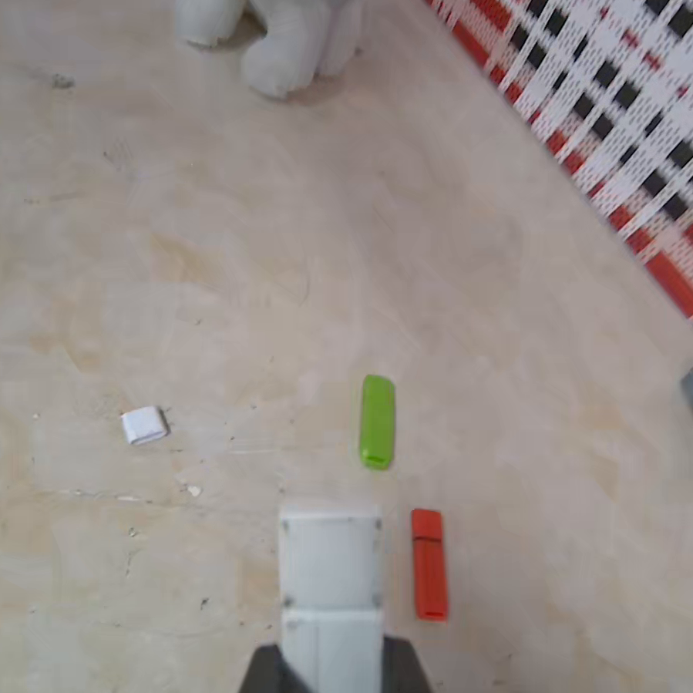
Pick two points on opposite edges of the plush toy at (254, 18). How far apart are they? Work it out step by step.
True size ≈ 15.9 cm
Edges: (175, 18), (361, 18)
Size in pixels = 361 − 175 = 186 px
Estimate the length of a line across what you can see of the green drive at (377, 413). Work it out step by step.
True size ≈ 5.9 cm
Edges: (375, 470), (380, 375)
Size in pixels = √((380 − 375)² + (470 − 375)²) = 95 px
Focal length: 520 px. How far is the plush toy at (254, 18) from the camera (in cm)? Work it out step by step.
Distance from the camera = focal length × true size / size in pixels = 520 × 15.9 / 186 = 44.5 cm
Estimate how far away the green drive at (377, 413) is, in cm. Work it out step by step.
Distance from the camera = focal length × true size / size in pixels = 520 × 5.9 / 95 = 32.3 cm
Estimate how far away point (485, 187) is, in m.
0.48
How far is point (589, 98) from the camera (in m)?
0.55
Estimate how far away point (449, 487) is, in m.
0.32
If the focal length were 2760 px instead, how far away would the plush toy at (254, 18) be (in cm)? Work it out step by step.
Distance from the camera = focal length × true size / size in pixels = 2760 × 15.9 / 186 = 235.9 cm
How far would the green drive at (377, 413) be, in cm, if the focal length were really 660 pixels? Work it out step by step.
Distance from the camera = focal length × true size / size in pixels = 660 × 5.9 / 95 = 41.0 cm
